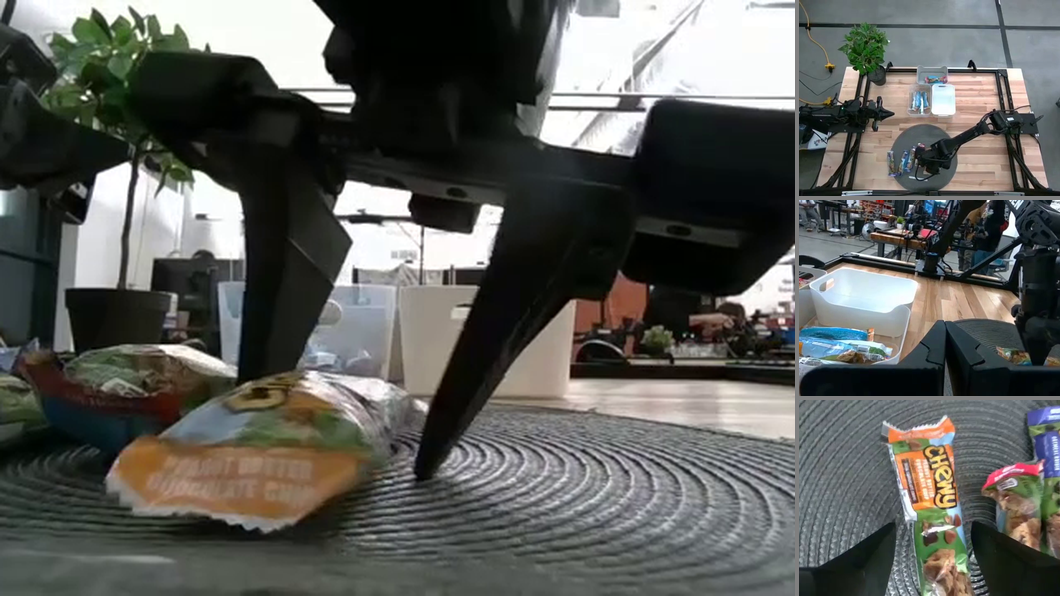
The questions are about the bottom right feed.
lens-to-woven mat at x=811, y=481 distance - 3.7 in
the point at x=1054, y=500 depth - 5.0 in
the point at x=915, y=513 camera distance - 3.9 in
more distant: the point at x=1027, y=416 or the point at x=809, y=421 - the point at x=1027, y=416
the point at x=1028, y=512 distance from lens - 4.3 in
